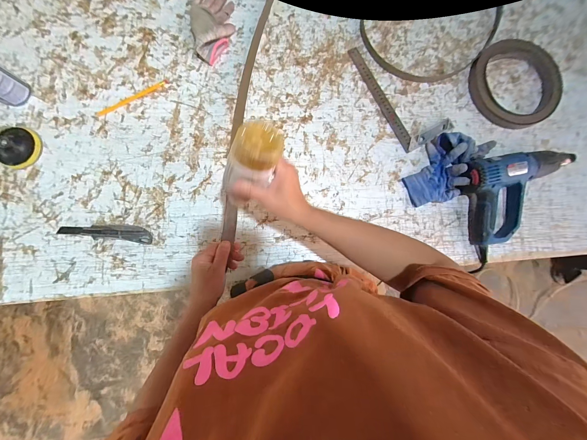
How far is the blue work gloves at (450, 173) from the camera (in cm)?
57.5
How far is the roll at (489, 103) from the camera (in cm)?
61.6
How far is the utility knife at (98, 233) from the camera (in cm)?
52.0
